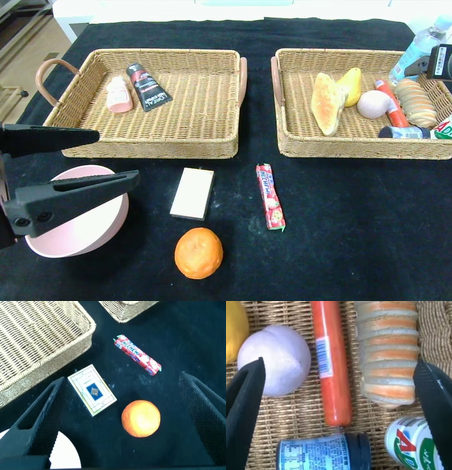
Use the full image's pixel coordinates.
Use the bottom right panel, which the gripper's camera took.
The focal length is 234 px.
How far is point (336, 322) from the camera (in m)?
0.23
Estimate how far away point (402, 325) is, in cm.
22.3
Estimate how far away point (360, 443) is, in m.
0.21
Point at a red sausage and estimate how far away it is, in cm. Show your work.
Position in the image: (329, 345)
Endpoints: (315, 345), (343, 342)
Apparent span = √((343 − 315)² + (345 − 342)²) = 28 px
True span ≈ 2.8 cm
Distance = focal length × true span ÷ apparent span = 234 × 2.8 ÷ 28 = 23.4 cm
